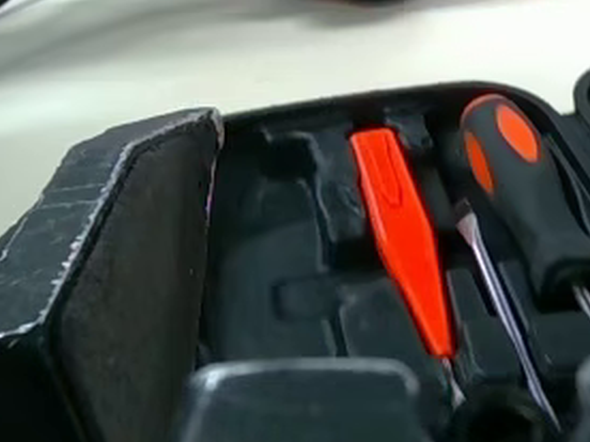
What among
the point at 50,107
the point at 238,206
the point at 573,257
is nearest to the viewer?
the point at 573,257

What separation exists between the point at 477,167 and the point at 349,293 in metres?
0.065

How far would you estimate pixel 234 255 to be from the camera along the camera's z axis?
282 millimetres

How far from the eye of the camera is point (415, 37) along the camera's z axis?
0.426m

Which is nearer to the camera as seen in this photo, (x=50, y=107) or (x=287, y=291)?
(x=287, y=291)

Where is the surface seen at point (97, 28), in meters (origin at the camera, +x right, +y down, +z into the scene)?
(-0.102, -0.101, 0.450)

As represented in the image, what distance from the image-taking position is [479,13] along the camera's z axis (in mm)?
443

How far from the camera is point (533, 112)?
0.303m

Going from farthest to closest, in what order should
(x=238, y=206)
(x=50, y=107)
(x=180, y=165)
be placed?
1. (x=50, y=107)
2. (x=238, y=206)
3. (x=180, y=165)

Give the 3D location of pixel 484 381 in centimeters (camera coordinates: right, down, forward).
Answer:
(4.9, 4.1, 21.9)

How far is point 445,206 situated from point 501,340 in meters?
0.060

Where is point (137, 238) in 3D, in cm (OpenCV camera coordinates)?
(-1.3, 0.1, 7.6)

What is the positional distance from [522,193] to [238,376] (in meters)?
0.225

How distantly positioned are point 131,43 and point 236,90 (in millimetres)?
78

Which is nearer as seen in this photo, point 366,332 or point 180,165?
point 180,165

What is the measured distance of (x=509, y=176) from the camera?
10.57 inches

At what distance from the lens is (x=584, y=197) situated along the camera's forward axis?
266mm

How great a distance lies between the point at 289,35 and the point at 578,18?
0.157 meters

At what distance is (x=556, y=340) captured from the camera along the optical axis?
22.3cm

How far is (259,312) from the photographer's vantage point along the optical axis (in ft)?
0.852

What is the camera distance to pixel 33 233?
6.9 cm

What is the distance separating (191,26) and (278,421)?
0.417 meters

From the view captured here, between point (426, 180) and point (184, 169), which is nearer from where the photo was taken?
point (184, 169)
